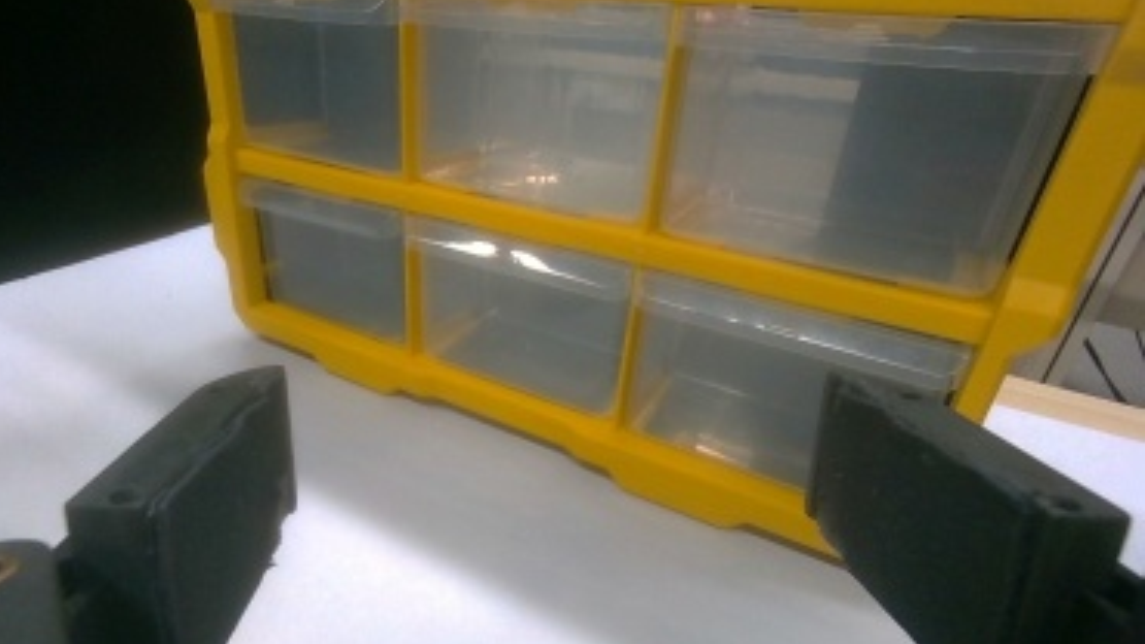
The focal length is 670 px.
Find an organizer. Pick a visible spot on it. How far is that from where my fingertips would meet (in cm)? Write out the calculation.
Where the fingertips would meet: pixel (540, 408), depth ≈ 11.2 cm
Organizer: pixel (604, 208), depth ≈ 27.9 cm
Ahead = object depth - fingertip depth = 27.9 - 11.2 = 16.7 cm
Right of the fingertips ≈ 4.0 cm
Down from the fingertips ≈ -7.0 cm
Distance = sqrt(ahead^2 + right^2 + down^2) = sqrt(16.7^2 + 4.0^2 + (-7.0)^2) = 18.5 cm
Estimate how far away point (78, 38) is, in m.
0.535
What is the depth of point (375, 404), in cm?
37.1
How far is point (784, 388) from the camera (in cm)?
26.7
